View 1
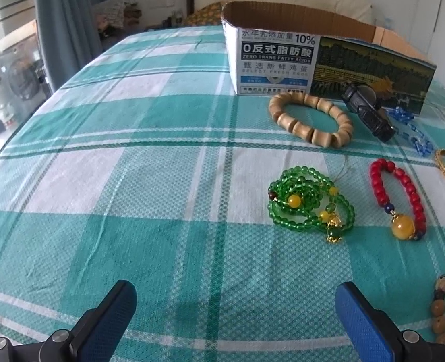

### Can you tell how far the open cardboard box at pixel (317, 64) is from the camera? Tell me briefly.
Looks like 9.3 inches.

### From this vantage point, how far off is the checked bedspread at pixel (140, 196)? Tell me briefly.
6.5 inches or so.

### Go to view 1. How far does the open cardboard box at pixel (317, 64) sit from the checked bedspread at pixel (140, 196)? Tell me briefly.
Close to 8.8 inches.

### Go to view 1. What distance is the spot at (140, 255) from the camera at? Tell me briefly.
It's roughly 5.2 inches from the lens.

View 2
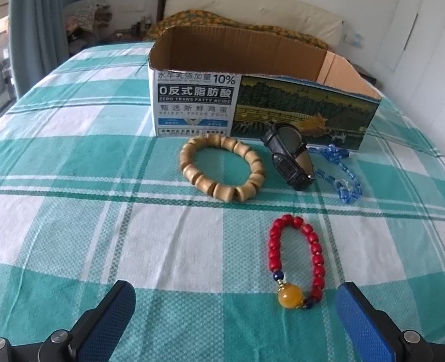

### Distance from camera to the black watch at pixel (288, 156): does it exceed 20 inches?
no

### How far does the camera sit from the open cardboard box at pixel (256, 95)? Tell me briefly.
Looks like 9.7 inches.

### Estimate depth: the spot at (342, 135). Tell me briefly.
About 11.5 inches.

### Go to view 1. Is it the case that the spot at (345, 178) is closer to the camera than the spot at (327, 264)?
no

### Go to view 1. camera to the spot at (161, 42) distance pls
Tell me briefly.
18.9 inches, roughly.

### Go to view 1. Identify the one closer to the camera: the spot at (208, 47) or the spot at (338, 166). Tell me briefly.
The spot at (338, 166), I think.

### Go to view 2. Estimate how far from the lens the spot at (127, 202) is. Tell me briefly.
Depth: 7.8 inches.

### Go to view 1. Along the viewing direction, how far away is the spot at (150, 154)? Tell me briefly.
Close to 7.8 inches.

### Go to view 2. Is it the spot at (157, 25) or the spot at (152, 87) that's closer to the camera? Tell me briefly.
I'd say the spot at (152, 87).

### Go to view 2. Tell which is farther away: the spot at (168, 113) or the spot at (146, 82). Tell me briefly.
The spot at (146, 82) sits farther back.

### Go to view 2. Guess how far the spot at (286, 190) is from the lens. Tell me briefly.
Depth: 9.2 inches.

